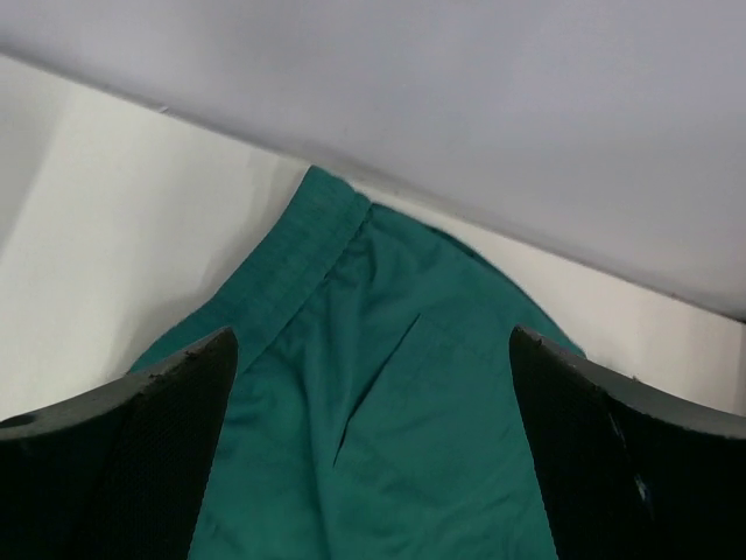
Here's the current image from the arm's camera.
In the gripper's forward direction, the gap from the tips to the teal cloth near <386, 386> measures 59 millimeters.
